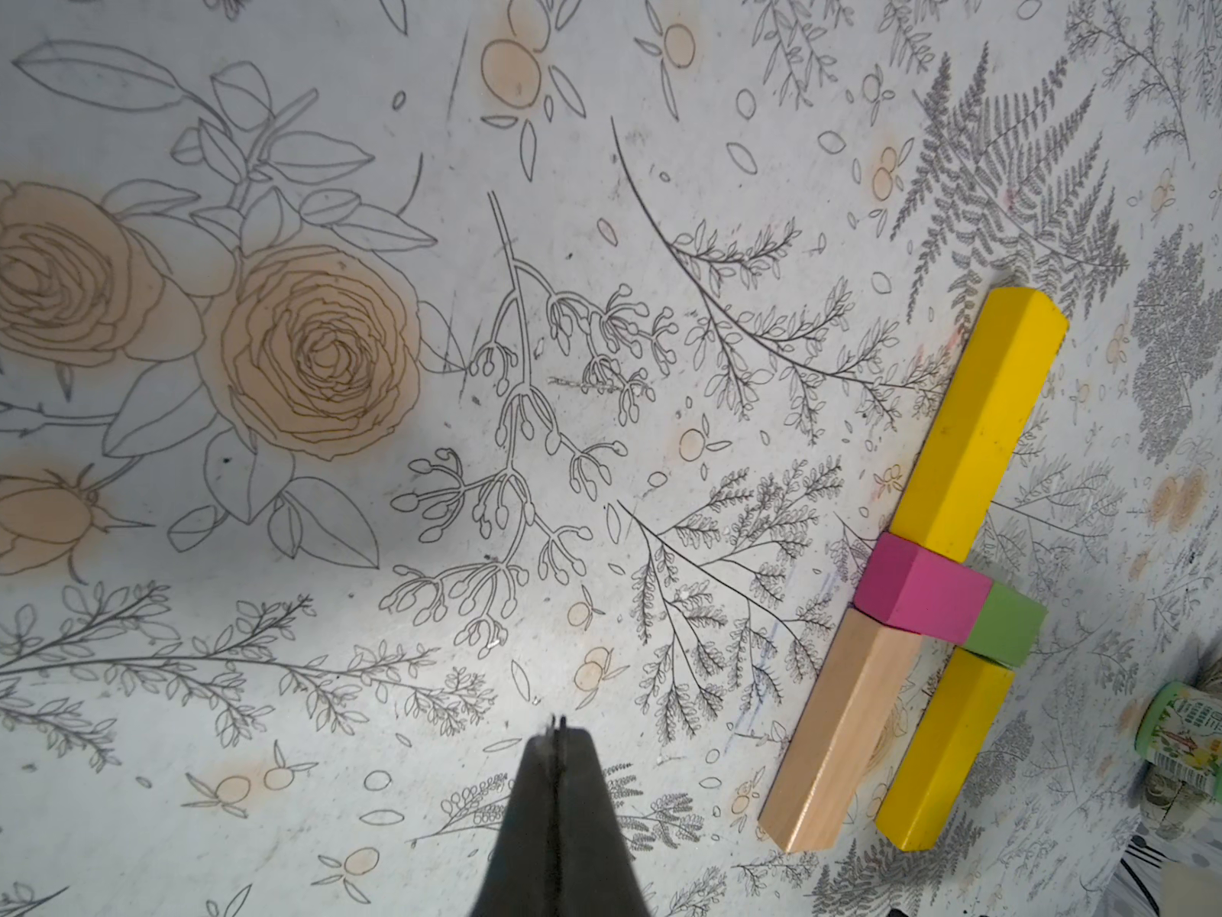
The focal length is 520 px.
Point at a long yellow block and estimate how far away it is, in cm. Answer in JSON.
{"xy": [1017, 335], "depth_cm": 17.9}
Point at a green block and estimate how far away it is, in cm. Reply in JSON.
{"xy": [1002, 638], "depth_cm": 23.3}
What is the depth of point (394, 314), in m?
0.106
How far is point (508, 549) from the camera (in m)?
0.130
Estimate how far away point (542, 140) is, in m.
0.110
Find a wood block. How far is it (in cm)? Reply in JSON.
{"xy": [870, 657], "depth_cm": 19.2}
